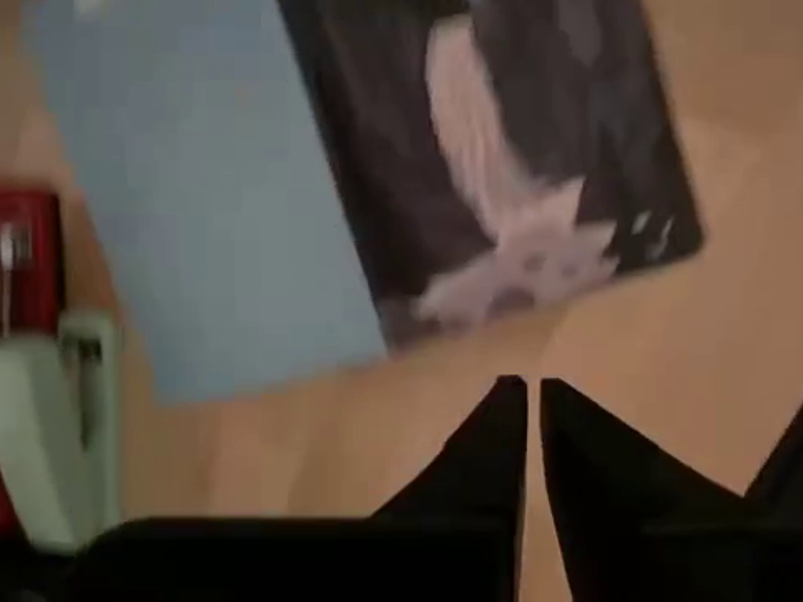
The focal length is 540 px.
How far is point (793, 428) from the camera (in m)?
0.261
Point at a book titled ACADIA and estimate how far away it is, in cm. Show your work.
Position in the image: (380, 169)
Endpoints: (91, 210), (654, 64)
Apparent size = sqrt((654 - 91)^2 + (210 - 64)^2) = 582 px
Actual size ≈ 29.9 cm
Distance from the camera = focal length * actual size / apparent size = 540 * 29.9 / 582 = 27.7 cm
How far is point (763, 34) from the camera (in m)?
0.241
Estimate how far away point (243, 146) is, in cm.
27.5
